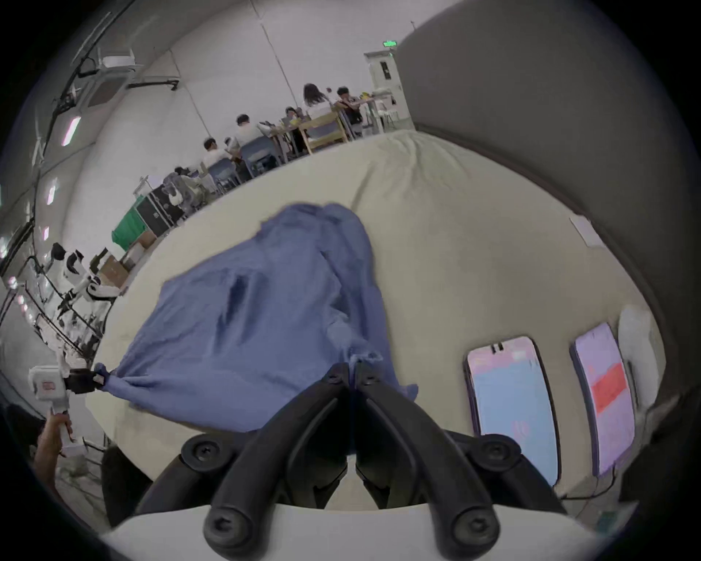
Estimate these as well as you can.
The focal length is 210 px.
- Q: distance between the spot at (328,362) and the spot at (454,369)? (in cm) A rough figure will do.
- 12cm
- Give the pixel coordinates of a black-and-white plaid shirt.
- not visible
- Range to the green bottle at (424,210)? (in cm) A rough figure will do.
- no green bottle in this image
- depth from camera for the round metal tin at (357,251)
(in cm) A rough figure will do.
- not found
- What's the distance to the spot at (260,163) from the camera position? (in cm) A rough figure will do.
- 260cm
